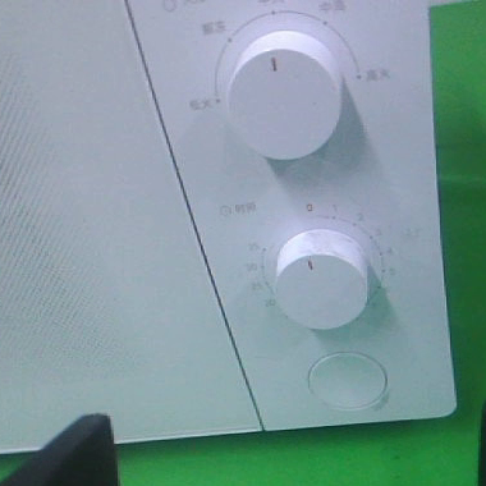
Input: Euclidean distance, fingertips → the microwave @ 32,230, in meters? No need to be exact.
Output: Around 0.17 meters.
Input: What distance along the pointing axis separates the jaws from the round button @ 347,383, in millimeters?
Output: Around 152 millimeters.
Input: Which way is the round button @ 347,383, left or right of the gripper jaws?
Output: Right.
